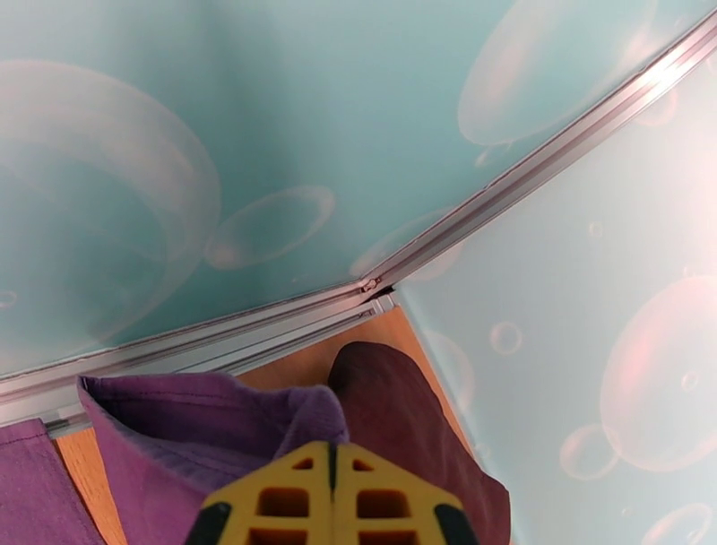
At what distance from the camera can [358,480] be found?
0.070 meters

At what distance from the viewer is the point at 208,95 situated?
12.6 cm

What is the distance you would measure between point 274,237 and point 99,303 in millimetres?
140

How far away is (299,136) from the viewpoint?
182 mm

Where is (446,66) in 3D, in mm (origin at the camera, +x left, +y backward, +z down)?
(-61, -175, -114)

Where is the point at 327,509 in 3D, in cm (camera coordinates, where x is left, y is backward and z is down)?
(0.2, -6.1, 4.4)

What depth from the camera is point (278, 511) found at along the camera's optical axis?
0.071m

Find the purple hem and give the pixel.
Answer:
(224, 422)

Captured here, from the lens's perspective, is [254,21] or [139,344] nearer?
[254,21]

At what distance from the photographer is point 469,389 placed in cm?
52.3

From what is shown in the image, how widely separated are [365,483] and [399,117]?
0.196m

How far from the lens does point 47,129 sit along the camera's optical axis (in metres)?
0.092

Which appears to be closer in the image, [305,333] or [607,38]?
[607,38]

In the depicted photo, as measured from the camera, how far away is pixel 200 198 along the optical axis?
0.186 meters

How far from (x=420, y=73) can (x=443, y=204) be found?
254mm

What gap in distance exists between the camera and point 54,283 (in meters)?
0.170

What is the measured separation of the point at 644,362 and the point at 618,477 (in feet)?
0.621

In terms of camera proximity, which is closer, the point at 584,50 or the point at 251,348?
the point at 584,50
